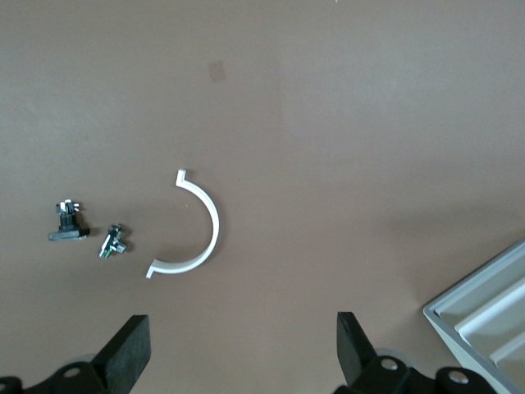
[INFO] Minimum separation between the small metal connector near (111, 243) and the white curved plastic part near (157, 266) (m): 0.05
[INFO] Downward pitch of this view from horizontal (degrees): 79
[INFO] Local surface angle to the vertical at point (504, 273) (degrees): 43
